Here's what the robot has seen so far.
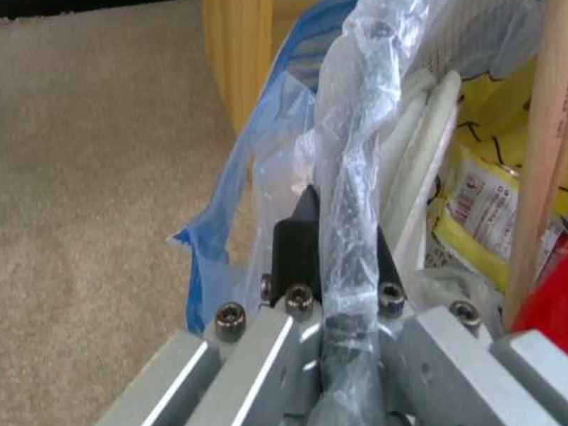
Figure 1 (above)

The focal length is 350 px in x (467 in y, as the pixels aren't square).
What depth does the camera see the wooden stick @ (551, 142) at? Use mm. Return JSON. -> {"result_mm": 139}
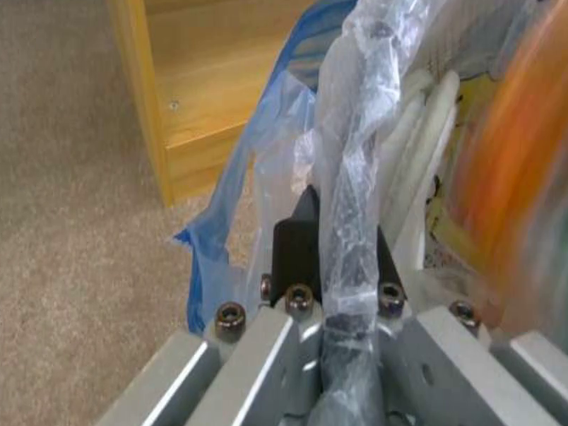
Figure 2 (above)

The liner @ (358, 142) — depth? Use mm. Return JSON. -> {"result_mm": 104}
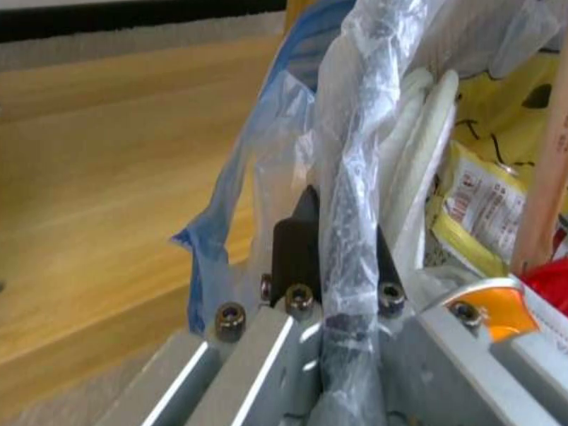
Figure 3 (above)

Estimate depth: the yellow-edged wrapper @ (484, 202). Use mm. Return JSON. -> {"result_mm": 193}
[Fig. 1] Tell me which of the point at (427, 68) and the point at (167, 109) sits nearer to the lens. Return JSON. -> {"result": "point at (427, 68)"}
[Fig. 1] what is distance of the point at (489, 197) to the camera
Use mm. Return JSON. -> {"result_mm": 201}
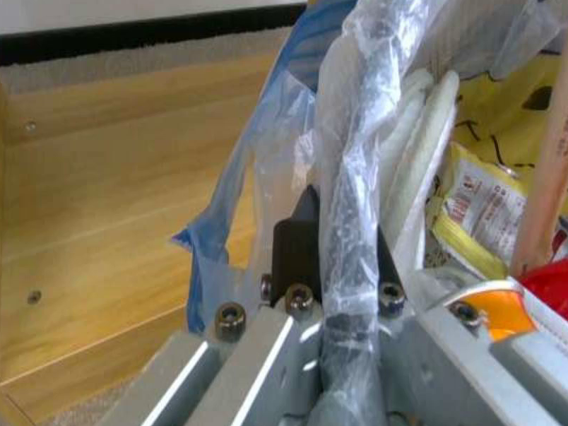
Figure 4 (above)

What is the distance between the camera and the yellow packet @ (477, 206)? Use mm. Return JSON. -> {"result_mm": 192}
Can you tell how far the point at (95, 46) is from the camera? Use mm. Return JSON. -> {"result_mm": 773}
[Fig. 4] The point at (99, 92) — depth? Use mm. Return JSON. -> {"result_mm": 567}
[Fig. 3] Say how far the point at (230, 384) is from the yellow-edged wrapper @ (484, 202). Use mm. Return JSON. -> {"result_mm": 177}
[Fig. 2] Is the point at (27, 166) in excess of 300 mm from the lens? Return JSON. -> {"result": true}
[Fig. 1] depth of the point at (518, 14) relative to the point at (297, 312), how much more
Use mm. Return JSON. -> {"result_mm": 60}
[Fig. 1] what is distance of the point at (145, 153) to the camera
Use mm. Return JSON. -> {"result_mm": 668}
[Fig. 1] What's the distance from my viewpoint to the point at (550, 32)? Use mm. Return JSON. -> {"result_mm": 128}
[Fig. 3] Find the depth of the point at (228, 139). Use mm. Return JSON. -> {"result_mm": 536}
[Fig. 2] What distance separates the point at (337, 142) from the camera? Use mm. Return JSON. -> {"result_mm": 110}
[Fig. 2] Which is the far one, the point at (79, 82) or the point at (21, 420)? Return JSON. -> {"result": "point at (79, 82)"}
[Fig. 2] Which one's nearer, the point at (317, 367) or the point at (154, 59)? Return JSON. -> {"result": "point at (317, 367)"}
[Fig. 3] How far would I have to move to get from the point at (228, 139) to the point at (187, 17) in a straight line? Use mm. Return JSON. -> {"result_mm": 444}
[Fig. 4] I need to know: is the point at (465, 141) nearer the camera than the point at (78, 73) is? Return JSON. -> {"result": true}
